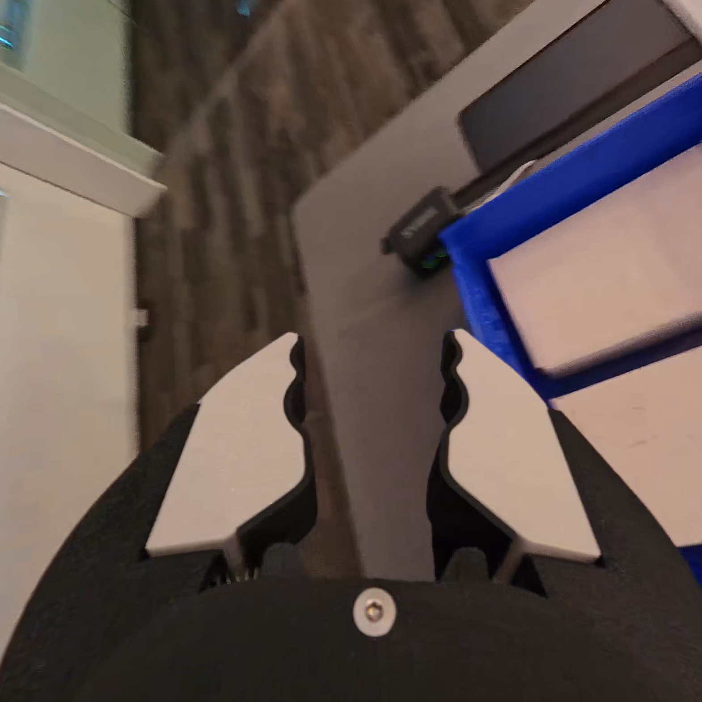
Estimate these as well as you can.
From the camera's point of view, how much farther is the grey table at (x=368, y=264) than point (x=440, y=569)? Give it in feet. 0.4 ft
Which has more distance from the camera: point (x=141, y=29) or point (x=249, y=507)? Point (x=141, y=29)
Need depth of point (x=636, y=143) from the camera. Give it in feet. 0.8 ft
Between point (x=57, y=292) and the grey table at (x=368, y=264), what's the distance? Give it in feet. 9.0 ft
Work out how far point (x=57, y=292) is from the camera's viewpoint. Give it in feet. 8.1 ft
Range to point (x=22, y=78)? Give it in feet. 8.0 ft
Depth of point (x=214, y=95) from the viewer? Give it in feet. 8.4 ft
